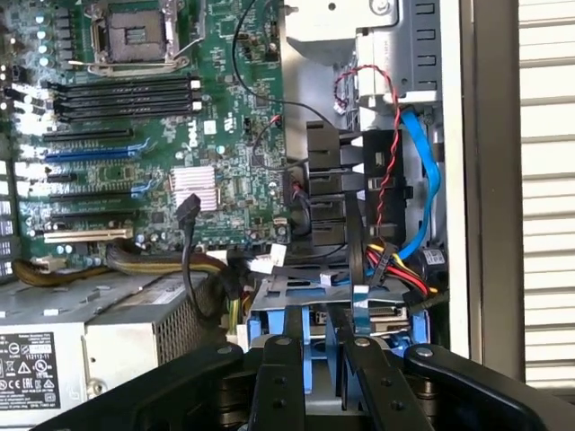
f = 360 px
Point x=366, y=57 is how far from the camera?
approximately 0.271 m
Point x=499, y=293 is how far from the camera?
approximately 0.206 m
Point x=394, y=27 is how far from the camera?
approximately 0.268 m
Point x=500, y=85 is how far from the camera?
approximately 0.199 m
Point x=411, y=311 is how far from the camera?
approximately 0.212 m
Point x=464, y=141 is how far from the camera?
approximately 0.202 m
